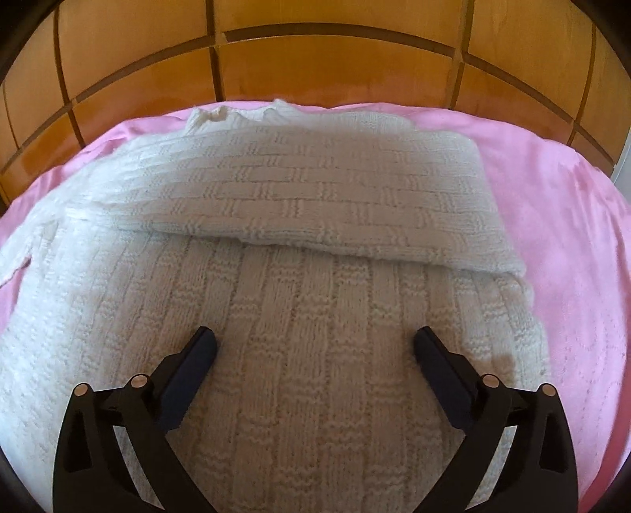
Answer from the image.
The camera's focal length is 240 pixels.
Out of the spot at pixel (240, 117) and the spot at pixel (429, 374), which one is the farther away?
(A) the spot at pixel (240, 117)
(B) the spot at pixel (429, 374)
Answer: A
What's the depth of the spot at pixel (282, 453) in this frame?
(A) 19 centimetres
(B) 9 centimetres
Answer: B
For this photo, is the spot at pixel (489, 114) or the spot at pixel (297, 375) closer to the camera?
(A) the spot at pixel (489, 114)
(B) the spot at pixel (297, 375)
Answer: B
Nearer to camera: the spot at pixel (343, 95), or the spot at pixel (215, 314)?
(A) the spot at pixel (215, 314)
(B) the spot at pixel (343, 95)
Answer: A
